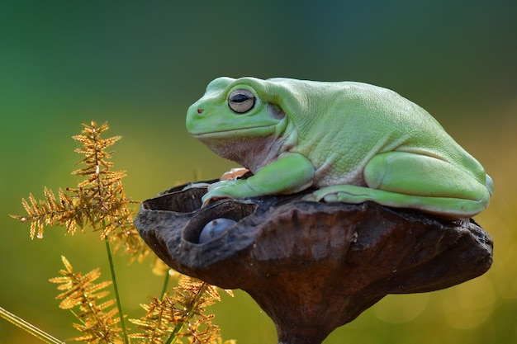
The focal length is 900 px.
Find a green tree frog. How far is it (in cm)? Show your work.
Pixel: (335, 146)
Edges: (187, 114), (491, 181)
Apparent span = sqrt((491 - 187)**2 + (181 - 114)**2) = 311 px
Actual span ~ 7.3 cm
Depth = focal length * actual span / apparent span = 900 * 7.3 / 311 = 21.1 cm
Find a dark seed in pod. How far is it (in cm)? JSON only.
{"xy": [215, 228], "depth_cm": 19.3}
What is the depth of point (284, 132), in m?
0.215
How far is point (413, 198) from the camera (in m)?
0.200
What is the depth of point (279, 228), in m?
0.188
